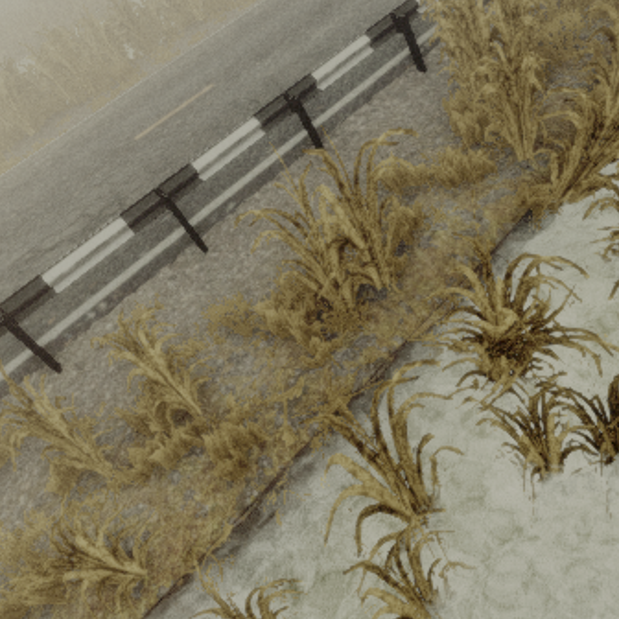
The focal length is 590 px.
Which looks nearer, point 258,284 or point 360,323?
point 360,323

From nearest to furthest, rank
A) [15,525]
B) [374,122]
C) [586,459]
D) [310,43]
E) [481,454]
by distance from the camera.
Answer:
1. [586,459]
2. [481,454]
3. [15,525]
4. [374,122]
5. [310,43]

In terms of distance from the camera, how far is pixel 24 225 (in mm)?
9700

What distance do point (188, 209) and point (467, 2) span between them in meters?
4.34

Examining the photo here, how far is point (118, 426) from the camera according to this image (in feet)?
19.3

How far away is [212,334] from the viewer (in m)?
6.17

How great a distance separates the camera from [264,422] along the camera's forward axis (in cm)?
517

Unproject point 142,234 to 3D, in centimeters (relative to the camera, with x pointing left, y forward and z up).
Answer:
(218, 790, 104)

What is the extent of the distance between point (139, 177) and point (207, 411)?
16.3ft

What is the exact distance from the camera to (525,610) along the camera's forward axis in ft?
13.6

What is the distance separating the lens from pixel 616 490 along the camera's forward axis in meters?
3.98

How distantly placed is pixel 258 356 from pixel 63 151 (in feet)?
27.5

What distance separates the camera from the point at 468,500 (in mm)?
4757

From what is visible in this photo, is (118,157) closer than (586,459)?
No

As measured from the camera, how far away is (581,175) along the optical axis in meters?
5.05

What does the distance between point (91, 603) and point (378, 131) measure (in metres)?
5.66

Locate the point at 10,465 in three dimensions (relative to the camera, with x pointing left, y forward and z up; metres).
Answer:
(2.84, 6.25, -1.41)

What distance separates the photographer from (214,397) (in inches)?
219

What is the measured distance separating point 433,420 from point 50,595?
3.09 m

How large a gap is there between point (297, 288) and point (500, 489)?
2265 millimetres

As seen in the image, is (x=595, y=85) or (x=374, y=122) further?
(x=374, y=122)

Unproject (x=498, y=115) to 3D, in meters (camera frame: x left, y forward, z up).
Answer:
(-1.89, 5.53, 1.95)

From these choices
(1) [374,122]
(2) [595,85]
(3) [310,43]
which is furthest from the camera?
(3) [310,43]
